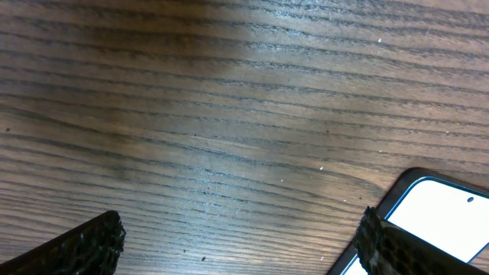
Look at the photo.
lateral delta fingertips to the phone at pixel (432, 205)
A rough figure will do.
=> 10 centimetres to the right
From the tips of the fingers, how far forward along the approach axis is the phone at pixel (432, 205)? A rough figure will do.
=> about 3 centimetres
